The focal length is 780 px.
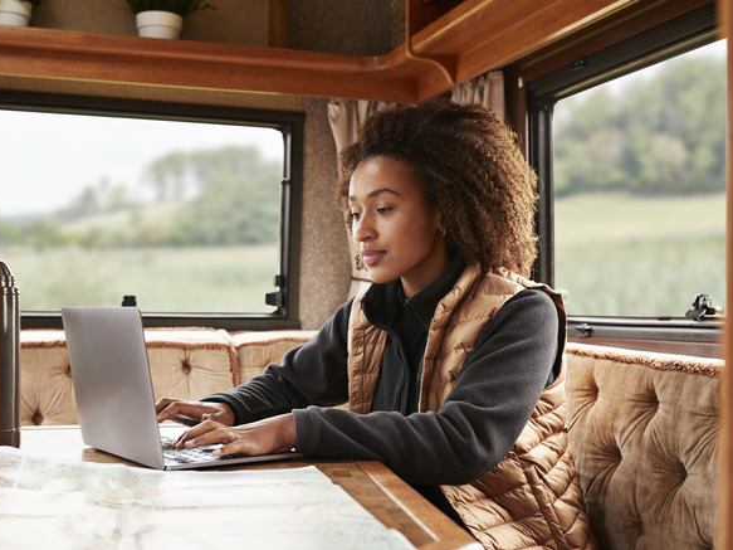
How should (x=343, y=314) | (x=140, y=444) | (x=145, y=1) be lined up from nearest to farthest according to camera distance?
(x=140, y=444) → (x=343, y=314) → (x=145, y=1)

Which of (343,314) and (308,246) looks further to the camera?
(308,246)

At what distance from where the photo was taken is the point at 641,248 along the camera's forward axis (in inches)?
85.4

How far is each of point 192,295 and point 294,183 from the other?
0.58m

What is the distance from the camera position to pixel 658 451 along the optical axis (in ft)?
4.74

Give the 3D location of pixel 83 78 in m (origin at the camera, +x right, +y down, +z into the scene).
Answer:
(-0.94, -0.65, 2.56)

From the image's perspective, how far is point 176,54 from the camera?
254cm

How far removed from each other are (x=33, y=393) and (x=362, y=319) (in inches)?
45.3

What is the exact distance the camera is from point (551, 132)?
2.48 meters

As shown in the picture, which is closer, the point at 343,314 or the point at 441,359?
the point at 441,359

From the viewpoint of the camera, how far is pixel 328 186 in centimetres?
300

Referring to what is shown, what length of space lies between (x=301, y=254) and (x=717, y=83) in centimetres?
159

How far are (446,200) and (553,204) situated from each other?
0.99 metres

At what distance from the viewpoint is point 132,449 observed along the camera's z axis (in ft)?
3.50

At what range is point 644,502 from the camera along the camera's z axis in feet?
4.74

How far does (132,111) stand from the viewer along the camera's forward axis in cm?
280

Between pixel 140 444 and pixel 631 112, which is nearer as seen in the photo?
pixel 140 444

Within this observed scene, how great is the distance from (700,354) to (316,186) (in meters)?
1.59

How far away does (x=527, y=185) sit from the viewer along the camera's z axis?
1.69 m

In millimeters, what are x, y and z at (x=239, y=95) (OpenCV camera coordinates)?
(-475, -672, 2902)

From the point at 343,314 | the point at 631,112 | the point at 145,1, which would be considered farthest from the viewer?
the point at 145,1

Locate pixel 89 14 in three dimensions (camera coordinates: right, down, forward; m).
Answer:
(-0.96, -0.90, 2.68)

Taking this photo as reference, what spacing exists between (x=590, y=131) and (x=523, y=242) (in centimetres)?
87
